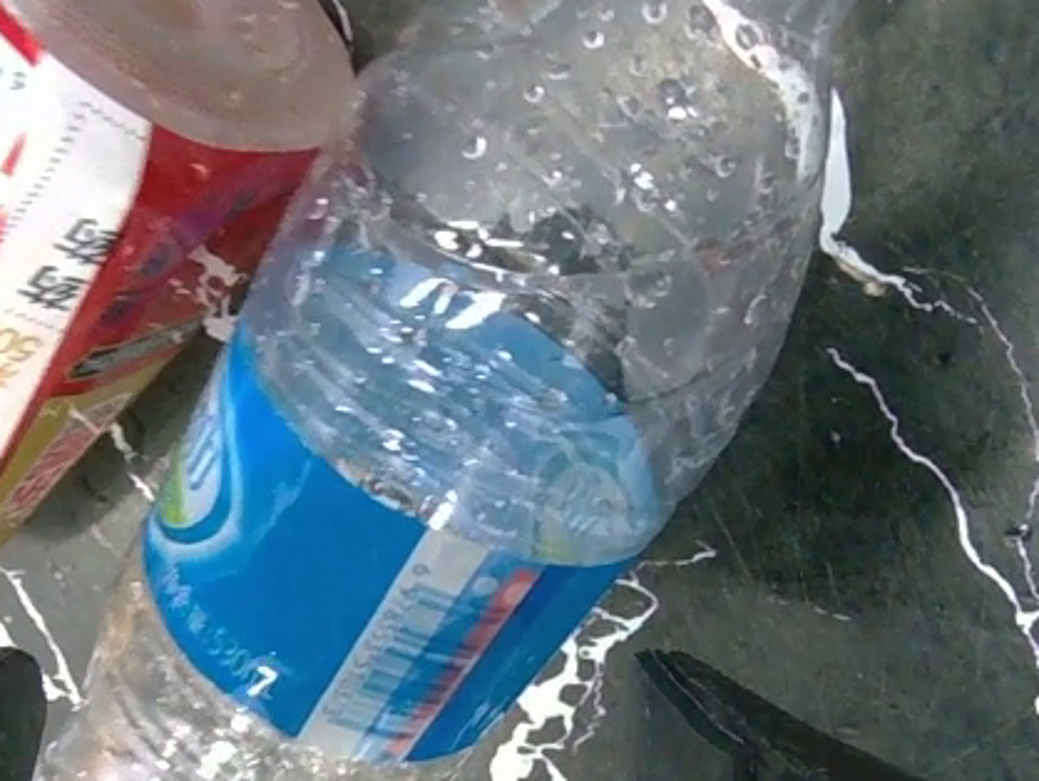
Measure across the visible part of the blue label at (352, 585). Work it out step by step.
True size: about 5.1 cm
Opposite edges: (170, 479), (523, 685)
Apparent size = sqrt((523 - 170)^2 + (685 - 479)^2) = 409 px
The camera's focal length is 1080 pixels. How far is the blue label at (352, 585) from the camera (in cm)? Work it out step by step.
Distance = focal length * true size / apparent size = 1080 * 5.1 / 409 = 13.5 cm
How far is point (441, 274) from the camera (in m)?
0.110
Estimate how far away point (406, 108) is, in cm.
11.3
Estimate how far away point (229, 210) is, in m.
0.138
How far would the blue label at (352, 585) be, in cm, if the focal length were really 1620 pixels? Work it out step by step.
Distance = focal length * true size / apparent size = 1620 * 5.1 / 409 = 20.2 cm
